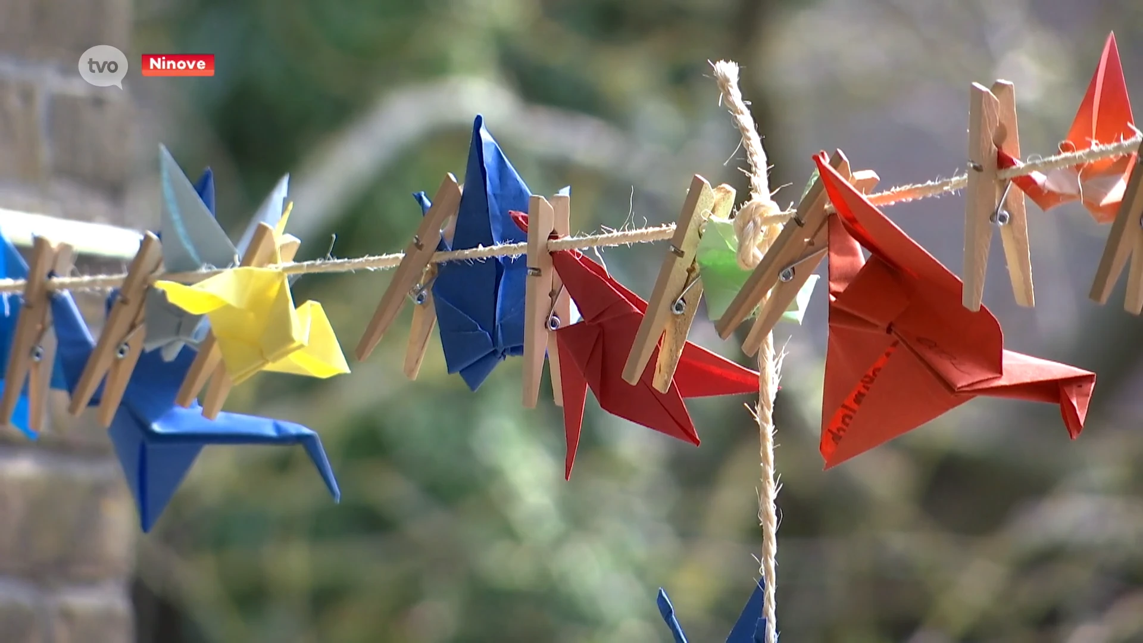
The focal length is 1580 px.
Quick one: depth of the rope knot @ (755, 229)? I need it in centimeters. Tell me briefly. The rope knot @ (755, 229) sits 50.1 cm from the camera.
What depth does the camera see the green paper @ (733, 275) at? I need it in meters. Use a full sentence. Along the camera's viewing axis, the green paper @ (733, 275) is 0.505 m out.
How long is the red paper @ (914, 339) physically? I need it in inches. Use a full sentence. The physical length of the red paper @ (914, 339) comes to roughly 4.5 in.
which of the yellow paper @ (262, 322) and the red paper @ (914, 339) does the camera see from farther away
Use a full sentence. Of the yellow paper @ (262, 322) and the red paper @ (914, 339), the one farther from the camera is the yellow paper.
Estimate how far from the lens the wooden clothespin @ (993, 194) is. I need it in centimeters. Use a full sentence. The z-distance from the camera to the wooden clothespin @ (993, 194) is 45.8 cm.
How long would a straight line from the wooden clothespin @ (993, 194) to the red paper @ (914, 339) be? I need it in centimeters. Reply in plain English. Straight-line distance, the wooden clothespin @ (993, 194) to the red paper @ (914, 339): 4.8 cm.
